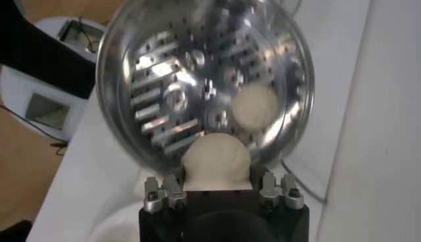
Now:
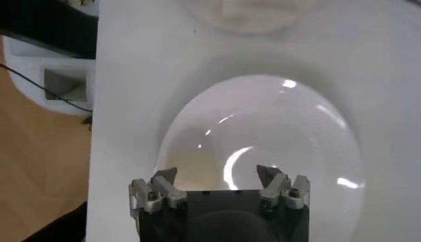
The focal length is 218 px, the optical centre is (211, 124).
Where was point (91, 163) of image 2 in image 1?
[32, 230]
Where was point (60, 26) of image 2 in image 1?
[61, 70]
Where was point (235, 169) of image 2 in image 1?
out of view
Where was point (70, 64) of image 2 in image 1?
[59, 95]
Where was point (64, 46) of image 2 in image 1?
[58, 84]
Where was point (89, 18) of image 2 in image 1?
[90, 65]
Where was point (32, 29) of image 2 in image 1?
[35, 70]
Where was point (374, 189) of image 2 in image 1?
out of view
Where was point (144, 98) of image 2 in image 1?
[93, 190]
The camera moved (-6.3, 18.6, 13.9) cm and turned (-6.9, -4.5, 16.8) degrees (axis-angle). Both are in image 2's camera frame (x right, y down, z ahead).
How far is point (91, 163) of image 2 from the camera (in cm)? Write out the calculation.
Match in image 1: (32, 230)
Lens distortion: small
Corrected for the turn = (32, 230) rotated by (6.9, 4.5, -16.8) degrees = (98, 234)
Parallax in y = 234 - 163 = 71 px
Pixels from centre = 234 - 124 = 110 px
Depth = (focal length × move down - pixels from centre × move ahead) / parallax = (218 × 18.6 - 110 × 13.9) / 71 = (4054.8 - 1529) / 71 = 2525.8 / 71 = 35.6 cm
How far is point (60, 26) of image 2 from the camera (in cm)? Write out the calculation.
Match in image 1: (61, 70)
Lens distortion: small
Corrected for the turn = (61, 70) rotated by (6.9, 4.5, -16.8) degrees = (69, 88)
Parallax in y = 88 - 26 = 62 px
Pixels from centre = 88 - 124 = -36 px
Depth = (focal length × move down - pixels from centre × move ahead) / parallax = (218 × 18.6 - (-36) × 13.9) / 62 = (4054.8 - (-500.4)) / 62 = 4555.2 / 62 = 73.5 cm
